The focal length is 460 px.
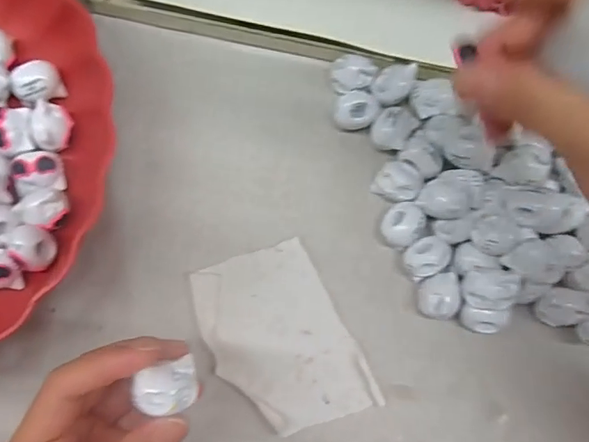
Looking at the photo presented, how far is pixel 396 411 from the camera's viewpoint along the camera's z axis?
0.843 ft

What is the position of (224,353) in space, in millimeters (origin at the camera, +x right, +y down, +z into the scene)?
(-39, 73, 248)

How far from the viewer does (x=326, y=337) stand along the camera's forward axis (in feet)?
0.851

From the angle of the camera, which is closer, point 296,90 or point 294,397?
point 294,397

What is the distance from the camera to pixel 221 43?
0.289 meters

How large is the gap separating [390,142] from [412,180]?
2.5cm

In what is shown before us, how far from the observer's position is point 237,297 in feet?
0.846

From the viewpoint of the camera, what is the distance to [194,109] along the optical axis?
11.00 inches

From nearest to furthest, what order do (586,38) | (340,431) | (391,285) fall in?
(586,38)
(340,431)
(391,285)

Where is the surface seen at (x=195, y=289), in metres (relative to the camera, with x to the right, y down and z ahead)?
(-0.056, 0.039, 0.253)

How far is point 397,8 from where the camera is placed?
0.293 m

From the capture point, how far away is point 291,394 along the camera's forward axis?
0.249 meters

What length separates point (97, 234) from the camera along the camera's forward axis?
0.251 meters

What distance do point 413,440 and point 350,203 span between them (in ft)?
0.450

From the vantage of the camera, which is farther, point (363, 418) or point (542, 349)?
point (542, 349)

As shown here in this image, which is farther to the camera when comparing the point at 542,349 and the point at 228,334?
the point at 542,349

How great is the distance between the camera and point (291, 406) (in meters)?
0.246

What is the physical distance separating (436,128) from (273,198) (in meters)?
0.101

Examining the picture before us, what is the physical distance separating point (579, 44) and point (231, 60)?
18.6cm

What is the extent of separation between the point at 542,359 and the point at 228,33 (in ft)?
0.873

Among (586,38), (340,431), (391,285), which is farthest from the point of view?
(391,285)

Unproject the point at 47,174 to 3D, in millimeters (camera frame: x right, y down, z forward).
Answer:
(-131, -25, 235)
